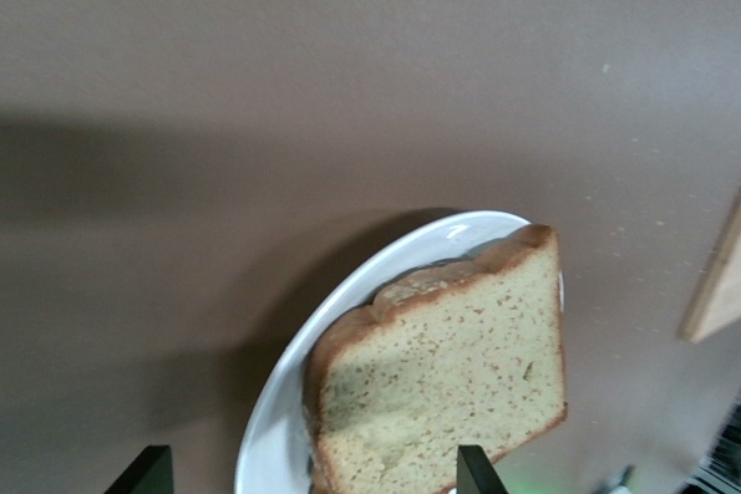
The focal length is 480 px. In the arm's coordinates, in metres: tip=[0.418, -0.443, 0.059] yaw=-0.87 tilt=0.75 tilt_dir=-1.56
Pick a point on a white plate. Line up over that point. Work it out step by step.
White plate: at (272, 478)
Going straight down, the gripper lands at: (269, 398)
Gap right in the image ~ 0.000 m
Gap up in the image ~ -0.060 m
Image right, in the arm's axes = (cos(yaw), sin(yaw)) = (cos(-0.87), sin(-0.87)) = (0.645, -0.764)
Image up, in the arm's axes = (-sin(yaw), cos(yaw)) = (0.764, 0.645)
Move = gap right * image right + gap up * image up = 0.000 * (0.645, -0.764) + (-0.060) * (0.764, 0.645) = (-0.046, -0.039) m
Goal = tip + move = (0.418, -0.443) + (-0.046, -0.039) = (0.372, -0.482) m
Distance to move = sqrt((-0.046)**2 + (-0.039)**2) = 0.060 m
Lined up to begin with (within 0.02 m)? 0.060 >= 0.02, so no
